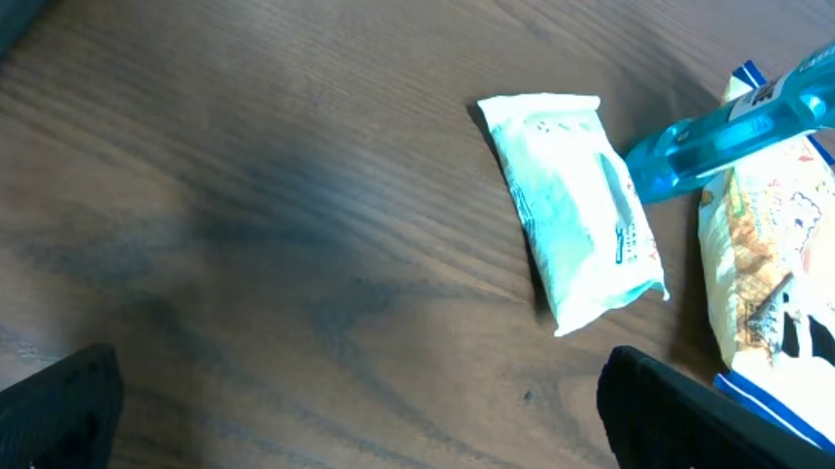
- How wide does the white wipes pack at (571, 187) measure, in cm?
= 5.6
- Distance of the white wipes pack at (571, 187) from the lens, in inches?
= 9.4
